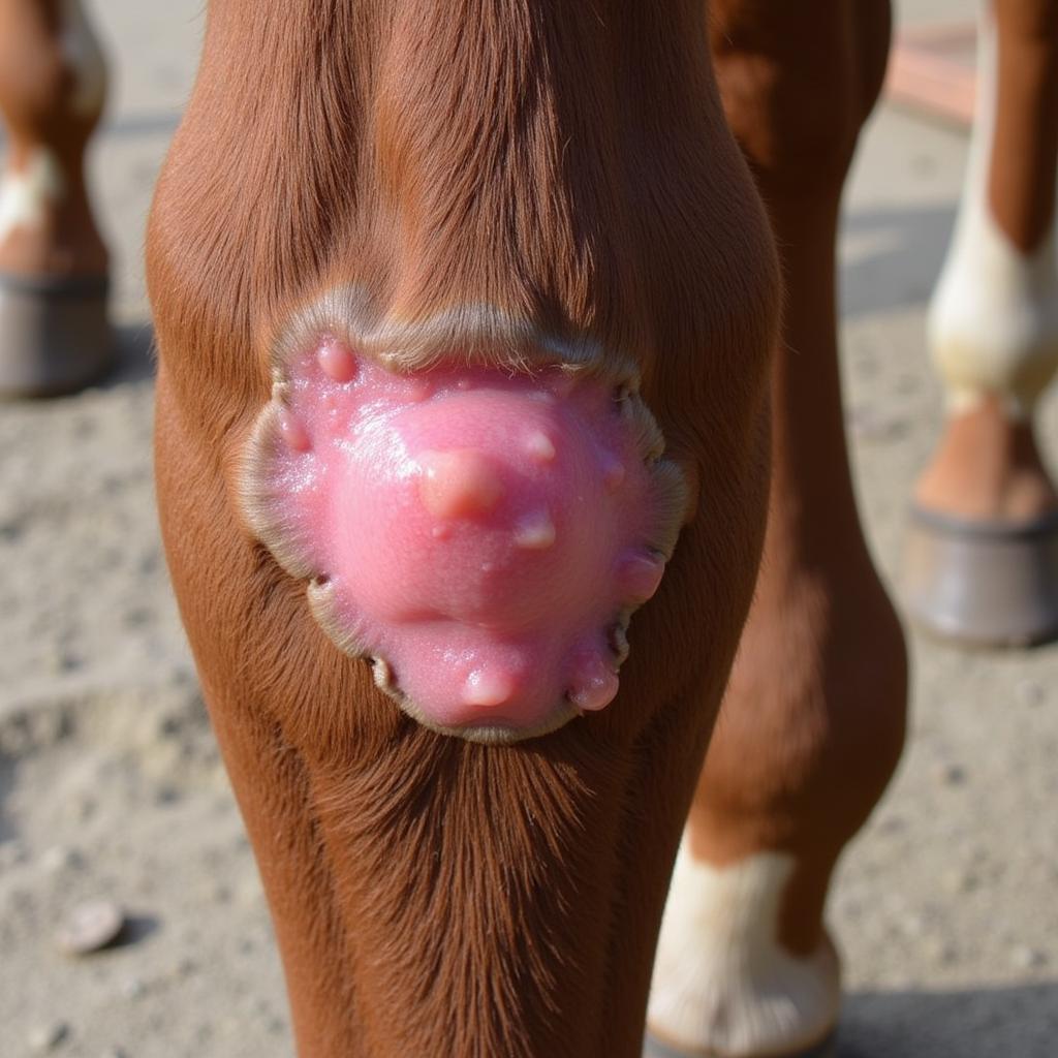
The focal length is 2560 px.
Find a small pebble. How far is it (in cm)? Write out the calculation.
Position in the image: (90, 928)
Endpoints: (58, 946), (121, 910)
Size in the image = sqrt((121 - 58)^2 + (946 - 910)^2) = 73 px
Real size ≈ 3.2 cm
Distance = focal length * real size / size in the image = 2560 * 3.2 / 73 = 112.2 cm
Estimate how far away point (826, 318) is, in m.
0.93
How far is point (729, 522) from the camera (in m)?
0.71
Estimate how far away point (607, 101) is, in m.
0.69
